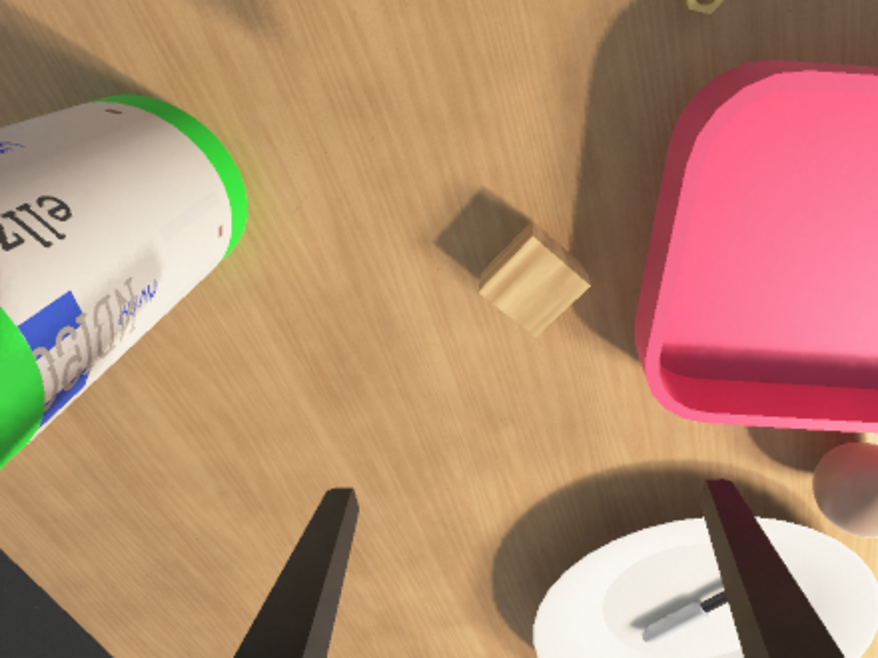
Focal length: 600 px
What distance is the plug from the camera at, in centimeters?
34.3 centimeters
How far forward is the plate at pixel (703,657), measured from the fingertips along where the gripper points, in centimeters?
8.2 centimeters
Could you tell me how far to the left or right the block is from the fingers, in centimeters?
right 0.4 centimeters
